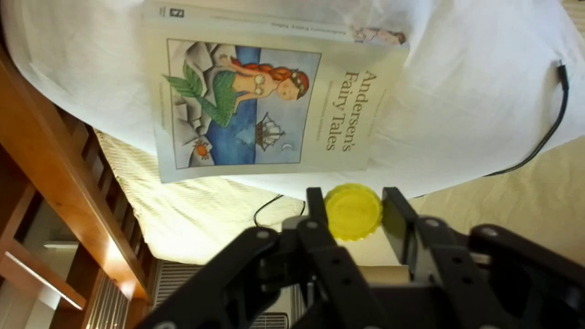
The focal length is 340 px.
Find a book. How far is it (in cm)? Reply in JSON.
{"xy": [338, 160], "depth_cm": 33.5}
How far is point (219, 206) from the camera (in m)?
0.77
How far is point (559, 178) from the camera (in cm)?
87.9
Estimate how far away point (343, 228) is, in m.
0.16
